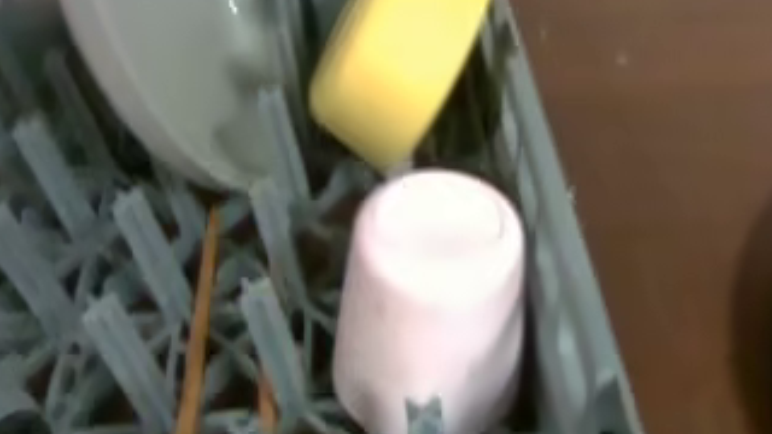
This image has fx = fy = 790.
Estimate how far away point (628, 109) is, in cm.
46.4
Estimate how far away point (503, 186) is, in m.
0.372
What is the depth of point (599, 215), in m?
0.405
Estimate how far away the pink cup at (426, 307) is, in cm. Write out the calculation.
Actual size ≈ 6.1 cm
Edge pixels: (341, 307), (519, 307)
Apparent size = 519 - 341 = 178 px
Distance from the camera = focal length × actual size / apparent size = 790 × 6.1 / 178 = 27.1 cm
